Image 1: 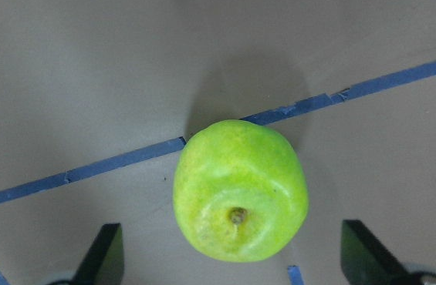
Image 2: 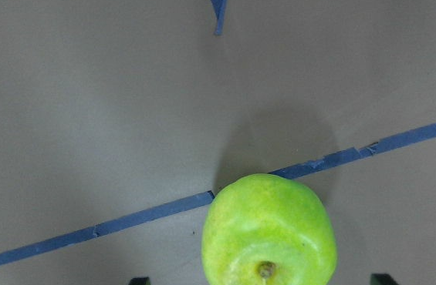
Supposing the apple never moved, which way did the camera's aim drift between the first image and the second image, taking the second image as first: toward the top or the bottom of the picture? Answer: the bottom
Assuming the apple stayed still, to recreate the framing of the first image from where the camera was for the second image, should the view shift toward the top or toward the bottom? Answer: toward the bottom
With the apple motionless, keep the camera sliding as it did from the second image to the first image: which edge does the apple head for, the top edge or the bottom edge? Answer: the top edge
